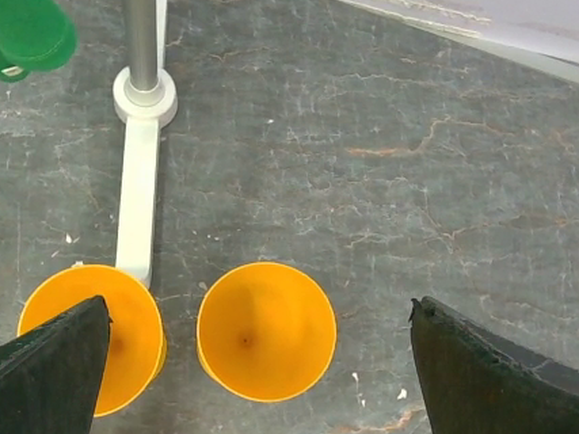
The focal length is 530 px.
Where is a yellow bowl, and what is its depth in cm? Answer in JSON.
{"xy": [266, 318], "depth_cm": 39.9}
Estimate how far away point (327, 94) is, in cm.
54.0
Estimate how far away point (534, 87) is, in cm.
58.0
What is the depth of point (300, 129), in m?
0.53
